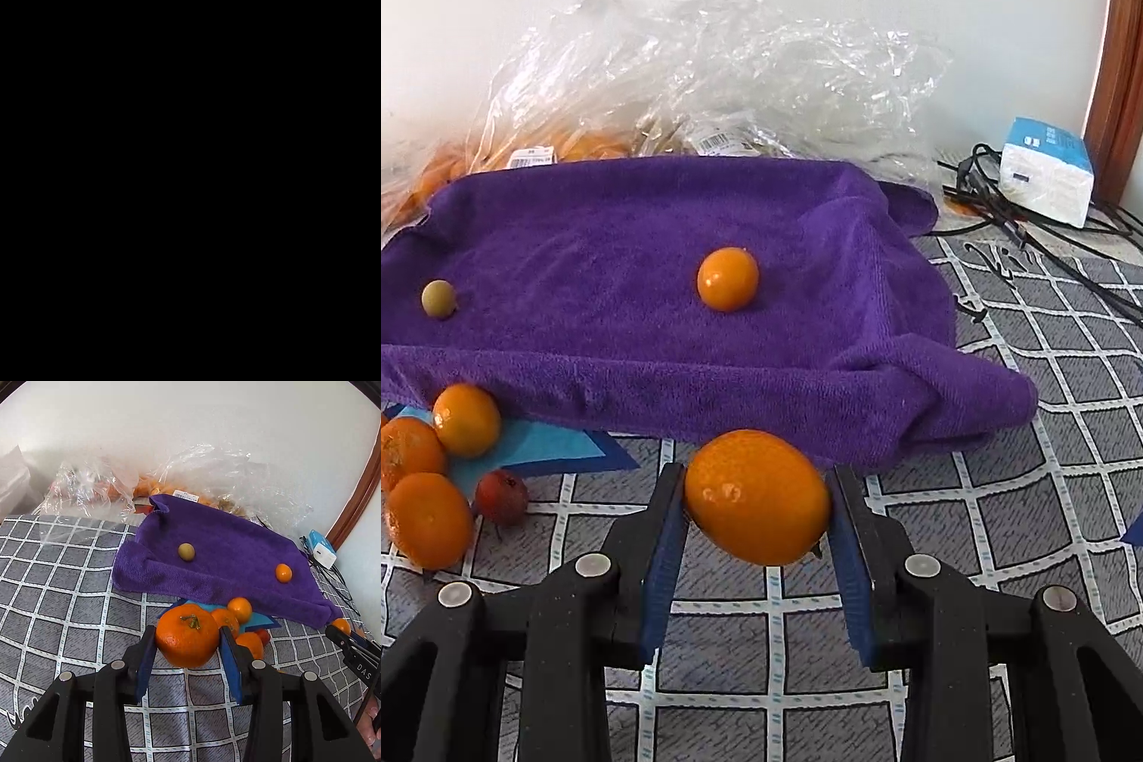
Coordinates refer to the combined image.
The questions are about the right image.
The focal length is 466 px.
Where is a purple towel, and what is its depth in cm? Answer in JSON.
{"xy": [613, 268], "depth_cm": 27.5}
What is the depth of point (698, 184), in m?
0.321
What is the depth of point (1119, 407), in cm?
19.9
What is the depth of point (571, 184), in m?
0.321
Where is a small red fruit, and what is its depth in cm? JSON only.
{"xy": [502, 496], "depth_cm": 15.9}
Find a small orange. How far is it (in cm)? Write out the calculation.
Location: (727, 277)
Endpoints: (697, 280), (758, 280)
Apparent span = 758 - 697 = 61 px
Real span ~ 3.2 cm
Depth = focal length * real span / apparent span = 466 * 3.2 / 61 = 24.4 cm
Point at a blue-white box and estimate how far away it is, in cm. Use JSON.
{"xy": [1047, 170], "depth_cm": 31.9}
